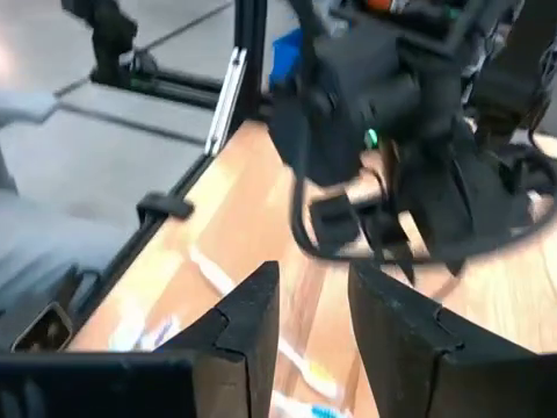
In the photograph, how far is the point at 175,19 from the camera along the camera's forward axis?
134.74 inches

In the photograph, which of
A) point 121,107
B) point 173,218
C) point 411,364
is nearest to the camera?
point 411,364

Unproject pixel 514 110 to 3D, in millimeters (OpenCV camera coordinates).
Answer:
(297, -124, 469)

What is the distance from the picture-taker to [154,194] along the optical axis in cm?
42.9

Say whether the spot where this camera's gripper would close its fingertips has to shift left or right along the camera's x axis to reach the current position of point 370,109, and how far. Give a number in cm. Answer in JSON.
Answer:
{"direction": "right", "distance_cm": 3.4}

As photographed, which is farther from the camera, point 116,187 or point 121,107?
point 121,107

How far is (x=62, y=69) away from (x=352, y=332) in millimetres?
2752

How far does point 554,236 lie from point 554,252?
0.032 metres

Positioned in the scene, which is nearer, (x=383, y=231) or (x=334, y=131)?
(x=334, y=131)

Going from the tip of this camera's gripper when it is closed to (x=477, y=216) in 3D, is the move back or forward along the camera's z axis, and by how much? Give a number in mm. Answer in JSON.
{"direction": "forward", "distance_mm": 103}

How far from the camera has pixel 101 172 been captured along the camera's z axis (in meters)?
1.691

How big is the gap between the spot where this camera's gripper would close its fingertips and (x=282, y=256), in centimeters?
28.2

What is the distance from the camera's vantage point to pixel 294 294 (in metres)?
0.356

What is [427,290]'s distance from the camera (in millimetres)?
375

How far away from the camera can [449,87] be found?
21.5 centimetres

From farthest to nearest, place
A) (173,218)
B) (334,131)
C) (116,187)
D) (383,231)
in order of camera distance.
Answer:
(116,187)
(173,218)
(383,231)
(334,131)

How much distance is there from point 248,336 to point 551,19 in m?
0.508

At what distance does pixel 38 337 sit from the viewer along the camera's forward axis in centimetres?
25.9

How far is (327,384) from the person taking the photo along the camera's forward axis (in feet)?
0.964

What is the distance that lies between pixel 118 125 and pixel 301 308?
6.387 ft

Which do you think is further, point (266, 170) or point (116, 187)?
point (116, 187)

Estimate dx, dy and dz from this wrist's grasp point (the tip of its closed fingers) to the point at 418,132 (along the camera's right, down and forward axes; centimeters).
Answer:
(7.7, -6.6, 12.4)

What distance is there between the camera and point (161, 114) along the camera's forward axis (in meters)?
2.138

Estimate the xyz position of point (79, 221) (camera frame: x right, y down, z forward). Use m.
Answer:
(-0.335, 0.020, 0.626)

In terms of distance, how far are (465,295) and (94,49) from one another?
0.623 m

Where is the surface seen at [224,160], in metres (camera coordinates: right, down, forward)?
(-0.073, -0.065, 0.506)

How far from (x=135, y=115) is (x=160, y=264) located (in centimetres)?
195.2
